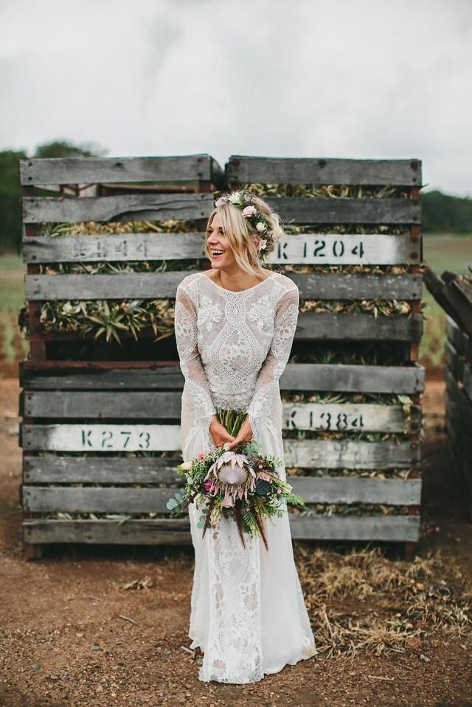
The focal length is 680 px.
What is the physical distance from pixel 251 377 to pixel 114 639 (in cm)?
191

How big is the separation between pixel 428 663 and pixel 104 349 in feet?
10.7

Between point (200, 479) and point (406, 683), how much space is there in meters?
1.63

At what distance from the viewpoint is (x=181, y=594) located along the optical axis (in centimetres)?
476

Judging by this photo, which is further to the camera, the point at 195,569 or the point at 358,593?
the point at 358,593

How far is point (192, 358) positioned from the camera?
3609 mm

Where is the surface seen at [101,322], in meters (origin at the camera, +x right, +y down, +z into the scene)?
(-0.97, -0.22, 4.89)

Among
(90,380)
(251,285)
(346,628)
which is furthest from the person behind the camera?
(90,380)

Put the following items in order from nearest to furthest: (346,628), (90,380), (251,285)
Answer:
(251,285)
(346,628)
(90,380)

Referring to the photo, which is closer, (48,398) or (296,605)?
(296,605)

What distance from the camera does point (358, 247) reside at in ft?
15.9

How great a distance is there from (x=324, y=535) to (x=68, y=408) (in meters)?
2.15

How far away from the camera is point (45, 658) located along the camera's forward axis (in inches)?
155

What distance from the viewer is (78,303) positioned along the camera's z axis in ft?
16.2

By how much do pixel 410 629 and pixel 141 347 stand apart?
2877mm

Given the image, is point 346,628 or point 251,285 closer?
point 251,285

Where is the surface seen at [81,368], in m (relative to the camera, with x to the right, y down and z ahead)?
(-1.15, 0.11, 5.05)

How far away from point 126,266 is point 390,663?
311 cm

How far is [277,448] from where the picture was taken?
3.78 meters

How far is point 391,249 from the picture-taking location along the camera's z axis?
486 cm

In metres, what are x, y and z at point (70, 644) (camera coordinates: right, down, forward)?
(-1.00, 1.76, 4.11)

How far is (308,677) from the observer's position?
3734mm

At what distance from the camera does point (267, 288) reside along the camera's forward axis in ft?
11.6
